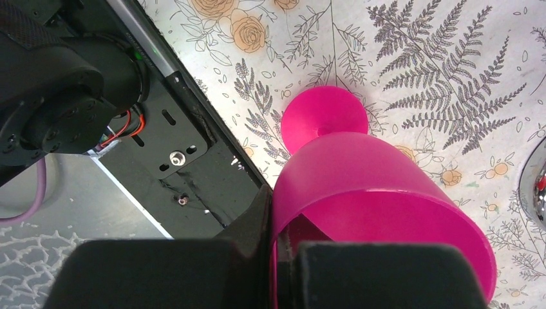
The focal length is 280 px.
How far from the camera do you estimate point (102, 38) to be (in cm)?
21.9

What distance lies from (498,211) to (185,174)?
1.038ft

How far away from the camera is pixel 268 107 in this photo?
248 millimetres

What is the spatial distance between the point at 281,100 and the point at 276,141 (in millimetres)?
39

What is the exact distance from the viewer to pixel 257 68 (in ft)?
0.770

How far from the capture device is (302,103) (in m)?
0.232

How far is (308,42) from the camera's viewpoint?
22.4 centimetres

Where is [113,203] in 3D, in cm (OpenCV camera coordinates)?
(-17.7, 4.9, 30.1)

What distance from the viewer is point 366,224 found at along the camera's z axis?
145 millimetres

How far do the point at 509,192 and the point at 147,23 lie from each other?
0.364m

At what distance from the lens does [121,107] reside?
0.685 ft

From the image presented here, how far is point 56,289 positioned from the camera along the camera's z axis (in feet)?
0.100

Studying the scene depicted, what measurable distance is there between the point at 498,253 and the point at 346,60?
0.883 ft

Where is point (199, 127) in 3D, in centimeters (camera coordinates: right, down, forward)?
(-7.0, -2.7, 25.5)

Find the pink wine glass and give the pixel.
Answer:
[373,193]

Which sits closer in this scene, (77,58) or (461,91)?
(77,58)

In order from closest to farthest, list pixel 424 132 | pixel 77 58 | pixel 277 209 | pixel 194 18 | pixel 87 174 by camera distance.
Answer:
pixel 277 209
pixel 77 58
pixel 194 18
pixel 424 132
pixel 87 174

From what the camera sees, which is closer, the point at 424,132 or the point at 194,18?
the point at 194,18
